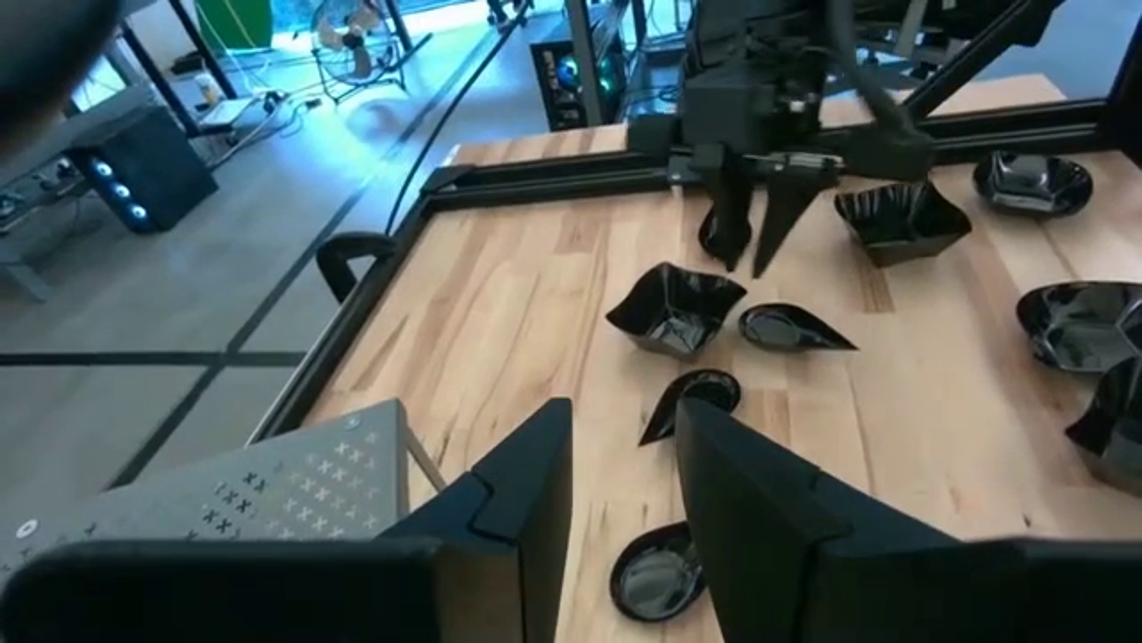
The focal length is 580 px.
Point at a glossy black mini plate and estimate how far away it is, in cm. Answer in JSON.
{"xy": [1080, 315], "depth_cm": 39.0}
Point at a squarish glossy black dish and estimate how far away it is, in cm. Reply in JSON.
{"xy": [671, 311], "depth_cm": 47.8}
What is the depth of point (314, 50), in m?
4.165
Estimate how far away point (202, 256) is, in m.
2.811
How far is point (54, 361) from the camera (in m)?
2.379
